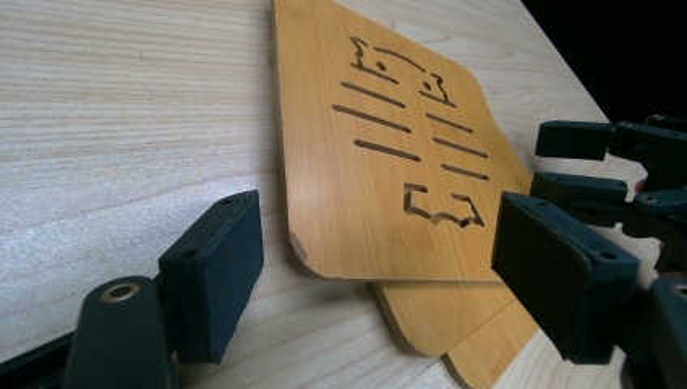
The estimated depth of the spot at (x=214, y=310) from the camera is 0.064 m.
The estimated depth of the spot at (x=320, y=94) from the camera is 0.133 m.
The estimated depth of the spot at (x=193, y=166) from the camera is 0.107 m.
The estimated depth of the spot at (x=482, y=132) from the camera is 0.203 m.
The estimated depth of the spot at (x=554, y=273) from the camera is 0.071 m.
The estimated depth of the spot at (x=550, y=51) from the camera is 0.426 m.
